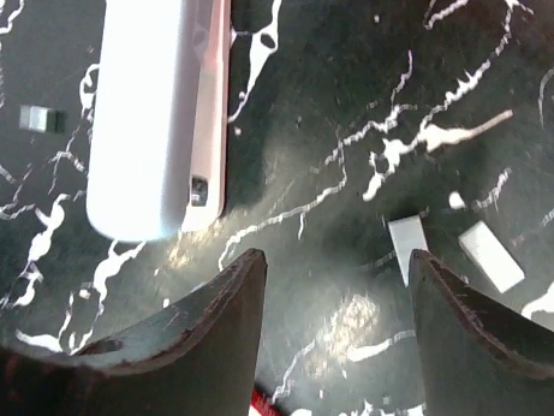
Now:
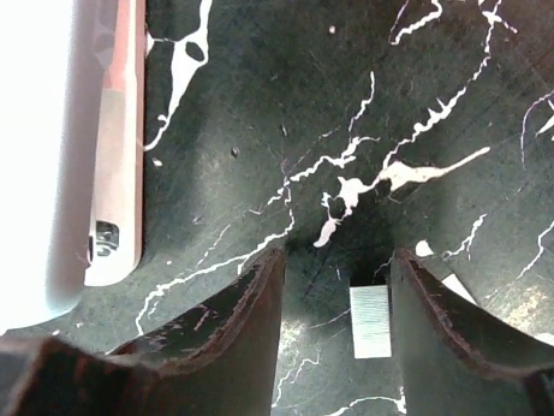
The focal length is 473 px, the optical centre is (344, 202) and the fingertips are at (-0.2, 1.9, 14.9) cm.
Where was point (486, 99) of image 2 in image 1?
[507, 70]
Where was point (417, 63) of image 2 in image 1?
[448, 42]
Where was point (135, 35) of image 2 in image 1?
[223, 30]
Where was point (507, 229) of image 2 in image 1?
[530, 182]
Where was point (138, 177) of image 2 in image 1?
[223, 142]
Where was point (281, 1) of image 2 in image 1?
out of view
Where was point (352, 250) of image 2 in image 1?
[395, 201]
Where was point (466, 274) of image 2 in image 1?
[494, 222]
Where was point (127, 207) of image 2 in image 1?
[215, 166]
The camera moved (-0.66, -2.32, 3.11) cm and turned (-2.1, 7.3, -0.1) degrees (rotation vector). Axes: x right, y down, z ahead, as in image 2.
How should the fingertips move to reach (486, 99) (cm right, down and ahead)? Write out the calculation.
Match in image 1: (507, 70)
Lens distortion: small
Without the rotation = (507, 70) rotated by (2.1, -7.3, 0.1) degrees = (444, 56)
Parallax in y = 56 - 99 = -43 px
Pixels from centre = 56 - 202 = -146 px
Depth = (focal length * move down - pixels from centre * move ahead) / parallax = (473 * (-2.32) - (-146) * 3.11) / (-43) = (-1097.36 - (-454.06)) / (-43) = -643.3 / (-43) = 15.0 cm
Right of the camera = (x - centre x) * depth / focal length = (486 - 344) * 15.0 / 473 = 4.5 cm
Down from the camera = (y - centre y) * depth / focal length = (99 - 202) * 15.0 / 473 = -3.3 cm
Offset = (right, down, depth) - fingertips = (4.5, -3.3, 15.0) - (-0.2, 1.9, 14.9) = (4.7, -5.2, 0.1) cm
Would the fingertips close on that exact spot? no
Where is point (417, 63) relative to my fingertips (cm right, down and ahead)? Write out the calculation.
Match in image 1: (448, 42)
Lens distortion: small
Without the rotation = (448, 42) rotated by (2.1, -7.3, 0.1) degrees = (387, 26)
Parallax in y = 26 - 63 = -37 px
Pixels from centre = 26 - 202 = -176 px
Depth = (focal length * move down - pixels from centre * move ahead) / parallax = (473 * (-2.32) - (-176) * 3.11) / (-37) = (-1097.36 - (-547.36)) / (-37) = -550 / (-37) = 14.9 cm
Right of the camera = (x - centre x) * depth / focal length = (417 - 344) * 14.9 / 473 = 2.3 cm
Down from the camera = (y - centre y) * depth / focal length = (63 - 202) * 14.9 / 473 = -4.4 cm
Offset = (right, down, depth) - fingertips = (2.3, -4.4, 14.9) - (-0.2, 1.9, 14.9) = (2.5, -6.3, 0.0) cm
Would the fingertips close on that exact spot? no
